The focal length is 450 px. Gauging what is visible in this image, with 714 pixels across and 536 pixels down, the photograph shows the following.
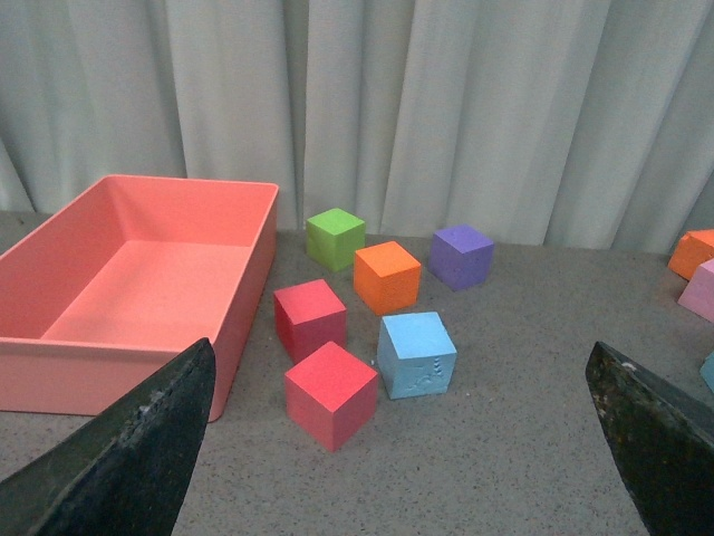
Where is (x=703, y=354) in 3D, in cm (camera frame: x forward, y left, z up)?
(52.9, -41.6, -9.6)

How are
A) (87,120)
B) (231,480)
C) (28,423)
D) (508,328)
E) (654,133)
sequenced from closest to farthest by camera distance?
1. (231,480)
2. (28,423)
3. (508,328)
4. (654,133)
5. (87,120)

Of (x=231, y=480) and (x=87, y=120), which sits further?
(x=87, y=120)

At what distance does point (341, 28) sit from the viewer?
54.3 centimetres

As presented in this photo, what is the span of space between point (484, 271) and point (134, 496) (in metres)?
0.582

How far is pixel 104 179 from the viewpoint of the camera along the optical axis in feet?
1.949

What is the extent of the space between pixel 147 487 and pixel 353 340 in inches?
17.45

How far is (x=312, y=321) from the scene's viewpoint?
448 millimetres

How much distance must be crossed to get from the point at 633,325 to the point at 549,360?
15.3 centimetres

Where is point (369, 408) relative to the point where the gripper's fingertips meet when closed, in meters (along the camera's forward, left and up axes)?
(0.308, -0.004, -0.101)

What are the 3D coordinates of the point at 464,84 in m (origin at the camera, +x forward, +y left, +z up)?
(0.585, -0.143, 0.251)

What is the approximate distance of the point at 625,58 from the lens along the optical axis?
0.575 meters

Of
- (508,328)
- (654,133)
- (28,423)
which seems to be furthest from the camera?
(654,133)

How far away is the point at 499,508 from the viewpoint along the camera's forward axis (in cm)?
35.6

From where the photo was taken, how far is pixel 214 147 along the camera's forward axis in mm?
657

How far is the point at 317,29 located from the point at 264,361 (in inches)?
15.75

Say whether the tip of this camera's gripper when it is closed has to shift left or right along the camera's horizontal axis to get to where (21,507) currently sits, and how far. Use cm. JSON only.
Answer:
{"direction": "left", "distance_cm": 5.2}

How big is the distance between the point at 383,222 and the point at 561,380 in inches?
13.99

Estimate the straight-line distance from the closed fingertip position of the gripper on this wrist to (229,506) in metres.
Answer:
0.310

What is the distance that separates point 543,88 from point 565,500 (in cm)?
48.8

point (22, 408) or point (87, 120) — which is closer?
point (22, 408)

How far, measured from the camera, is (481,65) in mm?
588

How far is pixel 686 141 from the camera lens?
64.1cm

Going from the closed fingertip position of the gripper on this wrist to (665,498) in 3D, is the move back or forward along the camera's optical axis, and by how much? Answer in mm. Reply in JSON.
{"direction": "back", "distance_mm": 24}

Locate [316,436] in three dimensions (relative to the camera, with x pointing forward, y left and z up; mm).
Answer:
(395, 35, -143)

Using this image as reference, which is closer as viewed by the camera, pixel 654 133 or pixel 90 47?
pixel 90 47

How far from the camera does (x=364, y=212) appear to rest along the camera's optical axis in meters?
0.720
